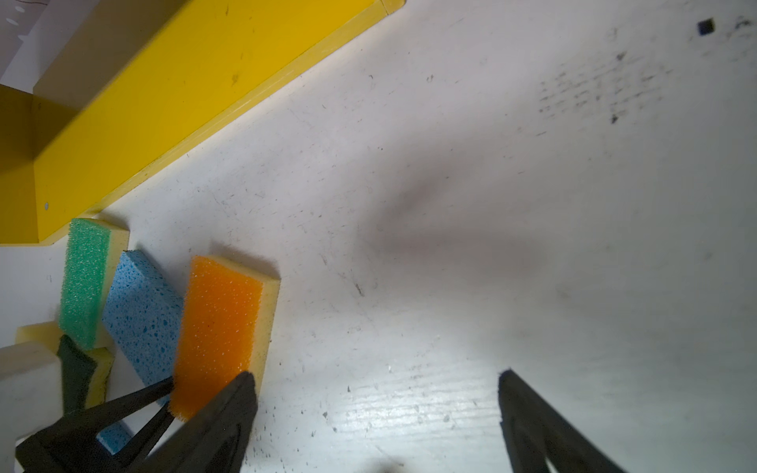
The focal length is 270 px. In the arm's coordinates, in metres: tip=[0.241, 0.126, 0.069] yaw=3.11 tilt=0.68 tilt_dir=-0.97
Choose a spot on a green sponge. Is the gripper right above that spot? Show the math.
Green sponge: pixel (83, 283)
Spot straight below the gripper: (420, 335)
Offset right in the picture ~ -0.341 m
Offset up in the picture ~ 0.014 m
Picture right, in the arm's axes = (cos(yaw), sin(yaw)) = (cos(3.11), sin(3.11)) = (-1.000, 0.032)
Picture up, in the arm's axes = (-sin(yaw), cos(yaw)) = (-0.032, -1.000)
Move = offset right * picture right + offset up * picture up = -0.341 * (-1.000, 0.032) + 0.014 * (-0.032, -1.000) = (0.341, -0.025) m
Target = tip + move = (0.241, 0.126) + (0.341, -0.025) = (0.582, 0.101) m
Length of the move = sqrt(0.341**2 + (-0.025)**2) = 0.342 m
Lined up (within 0.02 m)? 0.342 >= 0.02, so no
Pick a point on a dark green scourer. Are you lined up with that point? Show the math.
Dark green scourer: pixel (76, 377)
Spot straight below the gripper: (420, 335)
Offset right in the picture ~ -0.345 m
Offset up in the picture ~ -0.072 m
Picture right, in the arm's axes = (cos(yaw), sin(yaw)) = (cos(3.11), sin(3.11)) = (-1.000, 0.032)
Picture up, in the arm's axes = (-sin(yaw), cos(yaw)) = (-0.032, -1.000)
Move = offset right * picture right + offset up * picture up = -0.345 * (-1.000, 0.032) + (-0.072) * (-0.032, -1.000) = (0.347, 0.061) m
Target = tip + move = (0.241, 0.126) + (0.347, 0.061) = (0.588, 0.187) m
Length of the move = sqrt(0.347**2 + 0.061**2) = 0.352 m
Lined up (within 0.02 m)? 0.352 >= 0.02, so no
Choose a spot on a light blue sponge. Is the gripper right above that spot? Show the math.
Light blue sponge: pixel (141, 315)
Spot straight below the gripper: (420, 335)
Offset right in the picture ~ -0.248 m
Offset up in the picture ~ -0.008 m, after correcting for the viewing angle (in raw pixels, the point is above the landing spot)
Picture right, in the arm's axes = (cos(yaw), sin(yaw)) = (cos(3.11), sin(3.11)) = (-1.000, 0.032)
Picture up, in the arm's axes = (-sin(yaw), cos(yaw)) = (-0.032, -1.000)
Move = offset right * picture right + offset up * picture up = -0.248 * (-1.000, 0.032) + (-0.008) * (-0.032, -1.000) = (0.248, 0.000) m
Target = tip + move = (0.241, 0.126) + (0.248, 0.000) = (0.489, 0.126) m
Length of the move = sqrt(0.248**2 + 0.000**2) = 0.248 m
Lined up (within 0.02 m)? 0.248 >= 0.02, so no
